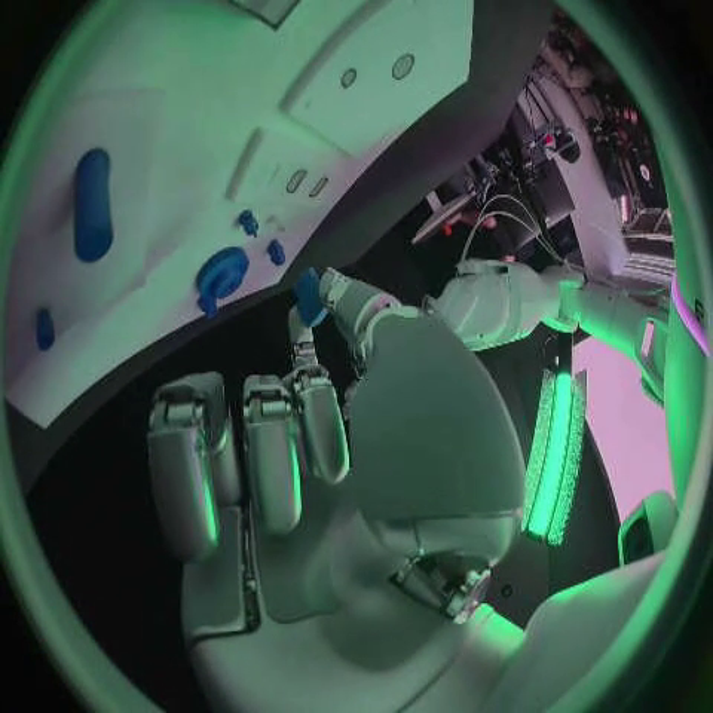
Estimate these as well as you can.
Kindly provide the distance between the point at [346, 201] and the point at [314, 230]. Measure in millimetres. 60
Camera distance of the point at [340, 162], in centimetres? 16.6
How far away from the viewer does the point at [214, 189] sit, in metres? 0.102
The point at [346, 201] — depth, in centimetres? 26.1
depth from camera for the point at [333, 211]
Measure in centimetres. 26.4
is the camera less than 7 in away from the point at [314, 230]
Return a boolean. False
